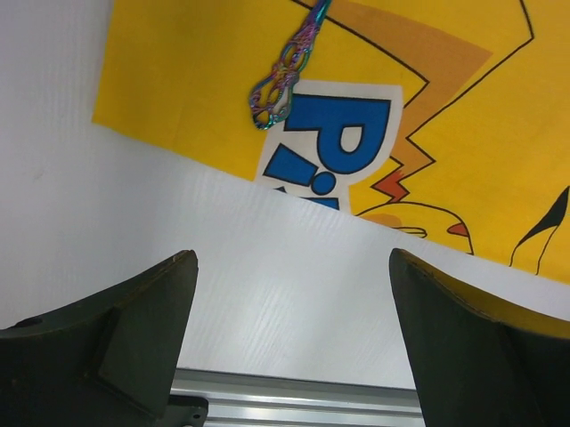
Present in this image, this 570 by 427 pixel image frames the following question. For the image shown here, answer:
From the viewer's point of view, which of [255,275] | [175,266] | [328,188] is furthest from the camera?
[255,275]

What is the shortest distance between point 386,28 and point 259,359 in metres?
0.284

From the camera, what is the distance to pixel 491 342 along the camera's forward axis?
0.235 ft

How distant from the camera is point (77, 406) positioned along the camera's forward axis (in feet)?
0.234

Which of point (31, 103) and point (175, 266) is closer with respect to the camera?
point (175, 266)

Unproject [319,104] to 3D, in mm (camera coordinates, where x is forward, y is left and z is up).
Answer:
(209, -18, 66)

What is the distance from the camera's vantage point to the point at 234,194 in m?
0.232

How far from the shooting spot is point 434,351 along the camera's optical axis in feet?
0.331

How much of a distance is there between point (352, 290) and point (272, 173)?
0.129 meters

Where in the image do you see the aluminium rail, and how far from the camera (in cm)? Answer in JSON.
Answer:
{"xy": [295, 404], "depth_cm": 36.4}

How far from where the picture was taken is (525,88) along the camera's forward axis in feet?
0.730

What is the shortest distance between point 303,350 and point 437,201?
0.180 m

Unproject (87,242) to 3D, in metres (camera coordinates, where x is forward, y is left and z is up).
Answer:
(0.234, 0.137, -0.019)

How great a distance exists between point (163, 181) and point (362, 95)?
5.31 inches

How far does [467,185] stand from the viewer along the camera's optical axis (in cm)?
25.5

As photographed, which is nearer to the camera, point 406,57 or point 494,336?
point 494,336

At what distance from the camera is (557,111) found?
23.4 cm

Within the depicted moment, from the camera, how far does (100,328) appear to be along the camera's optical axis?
0.250 feet
